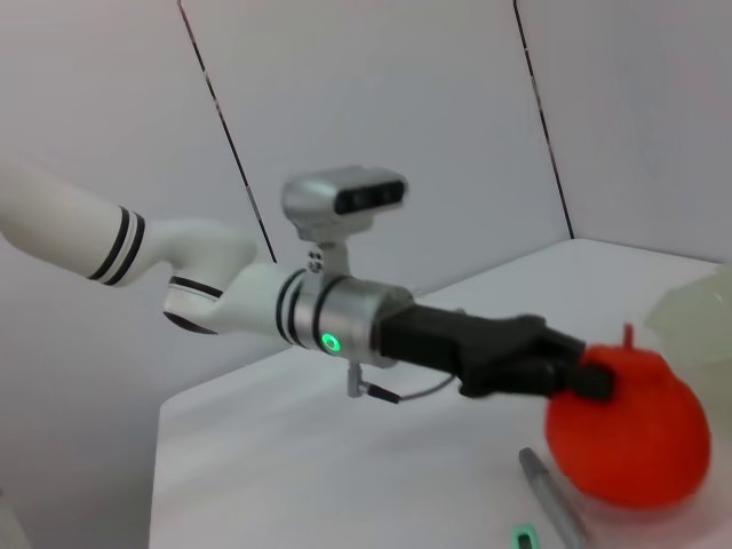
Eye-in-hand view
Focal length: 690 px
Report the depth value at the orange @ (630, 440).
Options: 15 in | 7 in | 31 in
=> 15 in
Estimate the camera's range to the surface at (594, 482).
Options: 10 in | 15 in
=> 15 in
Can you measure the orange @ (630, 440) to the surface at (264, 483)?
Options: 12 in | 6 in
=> 12 in
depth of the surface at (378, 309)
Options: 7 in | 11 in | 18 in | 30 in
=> 18 in
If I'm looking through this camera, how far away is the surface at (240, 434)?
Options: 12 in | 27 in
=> 27 in
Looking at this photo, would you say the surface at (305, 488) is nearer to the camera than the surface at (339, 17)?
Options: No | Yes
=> Yes
